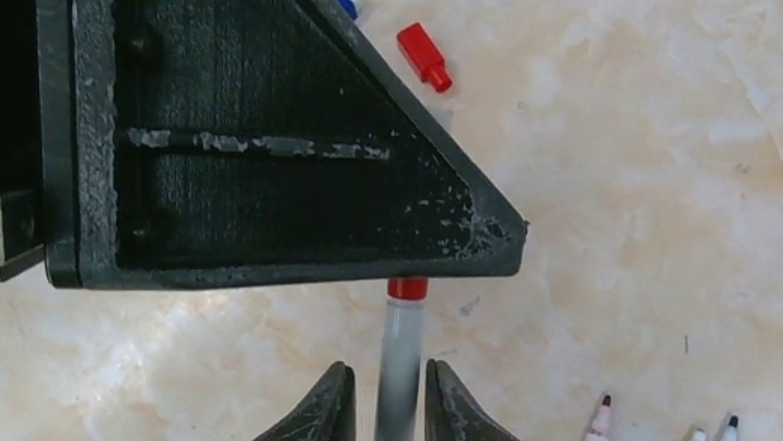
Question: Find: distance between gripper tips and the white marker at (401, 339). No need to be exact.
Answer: 1 centimeter.

